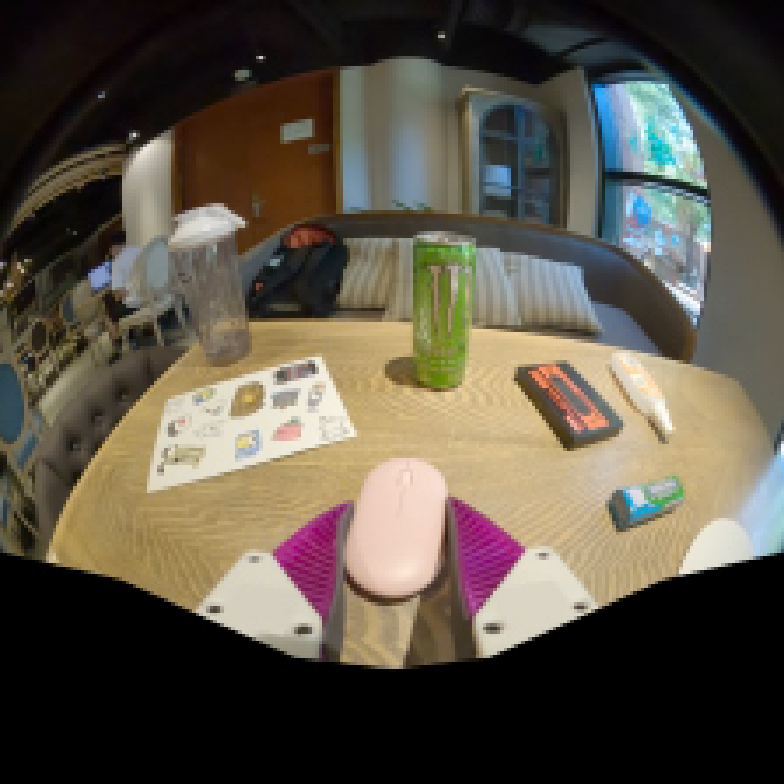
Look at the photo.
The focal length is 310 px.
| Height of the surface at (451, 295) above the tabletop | 10.2 centimetres |
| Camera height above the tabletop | 19.1 centimetres |
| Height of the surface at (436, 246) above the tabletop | 14.4 centimetres |
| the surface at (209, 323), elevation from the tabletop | 6.7 centimetres |
